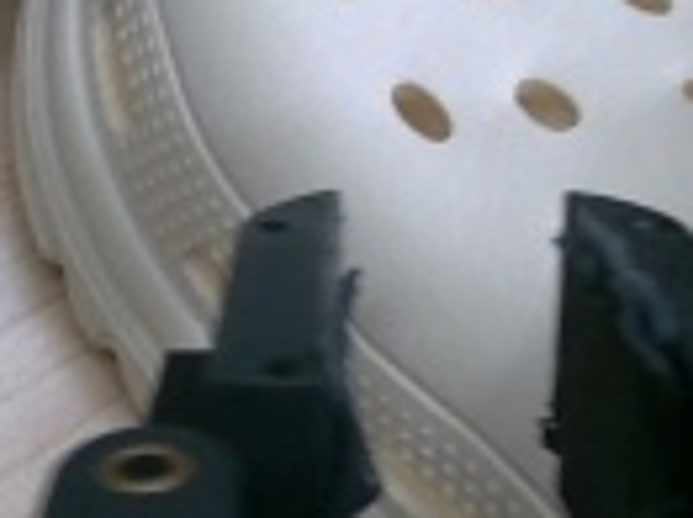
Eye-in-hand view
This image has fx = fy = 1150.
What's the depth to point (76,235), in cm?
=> 17.1 cm from the camera.
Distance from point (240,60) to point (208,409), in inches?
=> About 3.1 in apart.
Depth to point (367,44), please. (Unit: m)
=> Roughly 0.149 m.
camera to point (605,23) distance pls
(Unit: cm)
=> About 16.0 cm from the camera.
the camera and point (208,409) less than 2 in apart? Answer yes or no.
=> No
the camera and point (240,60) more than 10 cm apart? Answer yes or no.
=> Yes
